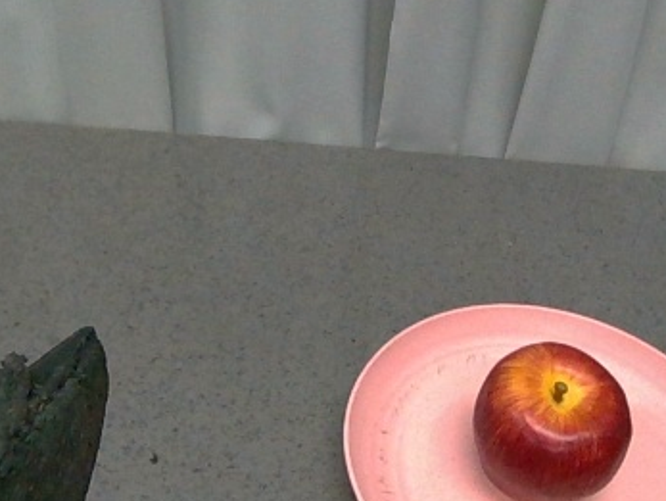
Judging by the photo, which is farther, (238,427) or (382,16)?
(382,16)

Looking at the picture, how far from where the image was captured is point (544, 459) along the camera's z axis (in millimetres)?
373

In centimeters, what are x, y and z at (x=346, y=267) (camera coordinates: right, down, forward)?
(1.1, 1.3, 58.9)

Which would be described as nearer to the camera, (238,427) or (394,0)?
(238,427)

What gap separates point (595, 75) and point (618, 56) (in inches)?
1.01

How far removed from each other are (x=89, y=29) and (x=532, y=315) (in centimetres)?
48.0

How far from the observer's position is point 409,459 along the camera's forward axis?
432 millimetres

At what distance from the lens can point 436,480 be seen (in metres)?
0.423

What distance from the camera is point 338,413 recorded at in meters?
0.469

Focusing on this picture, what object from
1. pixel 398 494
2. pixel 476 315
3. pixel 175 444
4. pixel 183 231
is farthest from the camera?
pixel 183 231

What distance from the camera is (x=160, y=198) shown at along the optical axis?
25.88 inches

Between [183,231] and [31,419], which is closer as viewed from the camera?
[31,419]

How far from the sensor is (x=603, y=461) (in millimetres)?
373

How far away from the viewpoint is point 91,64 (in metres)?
0.727

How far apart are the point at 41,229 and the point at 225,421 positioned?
0.844ft

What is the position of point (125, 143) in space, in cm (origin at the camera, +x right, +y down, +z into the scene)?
(-19.8, -10.4, 73.5)

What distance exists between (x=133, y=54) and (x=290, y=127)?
16.3cm

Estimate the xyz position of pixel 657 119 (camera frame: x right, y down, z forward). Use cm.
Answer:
(30.8, -12.4, 71.3)

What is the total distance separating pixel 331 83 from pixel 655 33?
0.295m

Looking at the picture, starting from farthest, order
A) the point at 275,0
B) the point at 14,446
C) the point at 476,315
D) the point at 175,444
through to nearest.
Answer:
the point at 275,0 > the point at 476,315 > the point at 175,444 > the point at 14,446

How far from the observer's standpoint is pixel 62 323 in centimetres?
52.5

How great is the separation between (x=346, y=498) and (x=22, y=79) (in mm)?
540

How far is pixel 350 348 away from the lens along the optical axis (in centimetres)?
51.5
